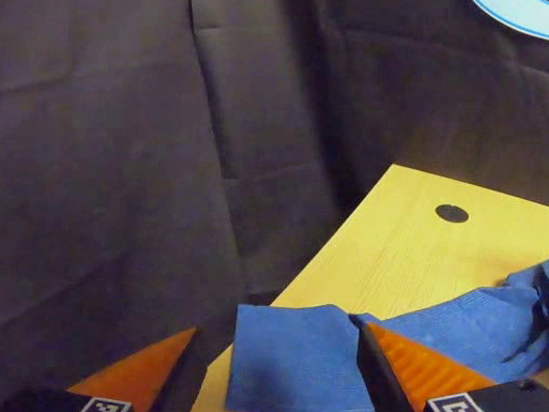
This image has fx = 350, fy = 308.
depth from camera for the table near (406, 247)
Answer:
~43.5 cm
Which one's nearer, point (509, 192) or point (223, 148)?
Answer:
point (509, 192)
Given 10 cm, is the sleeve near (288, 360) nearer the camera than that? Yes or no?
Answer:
no
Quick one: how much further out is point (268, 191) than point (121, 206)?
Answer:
~21.4 cm
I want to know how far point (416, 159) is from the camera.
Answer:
~62.9 cm
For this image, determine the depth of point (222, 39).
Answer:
~57.2 cm
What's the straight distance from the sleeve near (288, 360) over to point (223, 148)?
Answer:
~52.3 cm
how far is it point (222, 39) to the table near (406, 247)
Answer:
~52.3 cm
